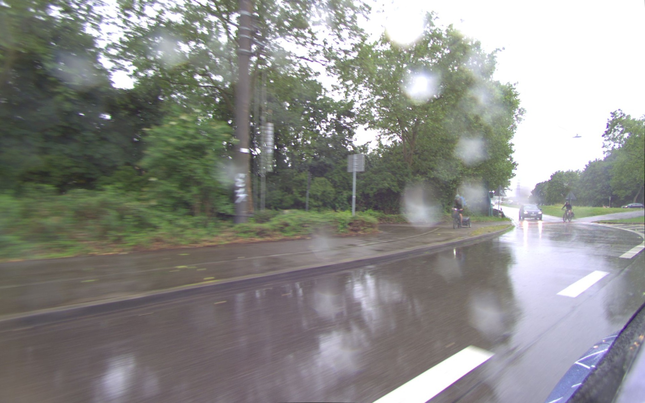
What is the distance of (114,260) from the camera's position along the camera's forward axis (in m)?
7.64

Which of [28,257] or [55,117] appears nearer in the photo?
[28,257]

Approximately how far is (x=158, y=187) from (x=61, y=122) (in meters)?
10.3

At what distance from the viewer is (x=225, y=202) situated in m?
10.4

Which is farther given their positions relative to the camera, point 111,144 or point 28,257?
point 111,144

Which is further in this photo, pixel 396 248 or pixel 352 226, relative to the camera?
pixel 352 226

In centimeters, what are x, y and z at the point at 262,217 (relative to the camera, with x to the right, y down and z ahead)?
(-296, 102, 1760)

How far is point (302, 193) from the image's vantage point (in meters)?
20.1

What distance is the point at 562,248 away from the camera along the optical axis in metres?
10.7

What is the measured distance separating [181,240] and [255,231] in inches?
90.5

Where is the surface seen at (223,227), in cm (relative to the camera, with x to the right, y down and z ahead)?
(-313, 95, 1105)

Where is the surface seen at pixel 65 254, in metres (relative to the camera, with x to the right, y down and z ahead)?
(-5.51, 1.19, 7.27)

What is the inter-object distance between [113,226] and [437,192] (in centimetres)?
2579

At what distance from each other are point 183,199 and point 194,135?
1898 millimetres

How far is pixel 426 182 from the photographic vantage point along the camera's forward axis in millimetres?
26827

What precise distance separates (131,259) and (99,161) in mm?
11502

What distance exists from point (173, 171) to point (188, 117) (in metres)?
1.68

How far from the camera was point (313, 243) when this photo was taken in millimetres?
10197

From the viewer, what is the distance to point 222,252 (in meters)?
8.23

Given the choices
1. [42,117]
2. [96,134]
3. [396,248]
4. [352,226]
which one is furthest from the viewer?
[96,134]

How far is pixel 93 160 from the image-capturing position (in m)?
16.0

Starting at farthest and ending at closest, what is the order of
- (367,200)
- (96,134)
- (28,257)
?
(367,200) > (96,134) > (28,257)

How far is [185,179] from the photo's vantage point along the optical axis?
1018cm
